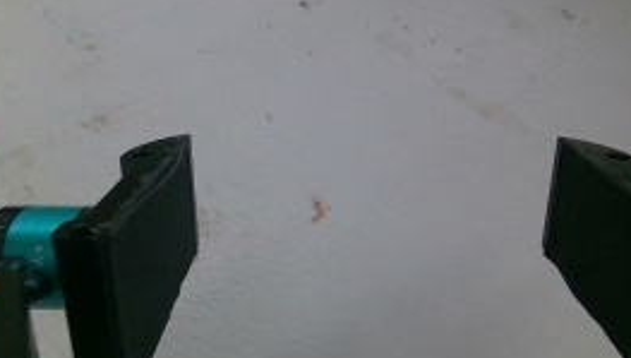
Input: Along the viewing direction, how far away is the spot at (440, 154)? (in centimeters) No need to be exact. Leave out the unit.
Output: 22
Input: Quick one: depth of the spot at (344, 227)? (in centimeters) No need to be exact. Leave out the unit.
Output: 20
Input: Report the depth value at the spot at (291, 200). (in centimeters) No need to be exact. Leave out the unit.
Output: 21
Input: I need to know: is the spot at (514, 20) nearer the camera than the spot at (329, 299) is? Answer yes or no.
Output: No
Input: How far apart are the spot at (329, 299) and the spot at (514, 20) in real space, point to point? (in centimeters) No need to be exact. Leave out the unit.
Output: 21
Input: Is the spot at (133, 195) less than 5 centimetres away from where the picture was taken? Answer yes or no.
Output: No
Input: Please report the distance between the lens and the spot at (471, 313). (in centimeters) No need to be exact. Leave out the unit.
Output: 18
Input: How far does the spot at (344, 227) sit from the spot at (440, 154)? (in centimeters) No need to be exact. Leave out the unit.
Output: 6
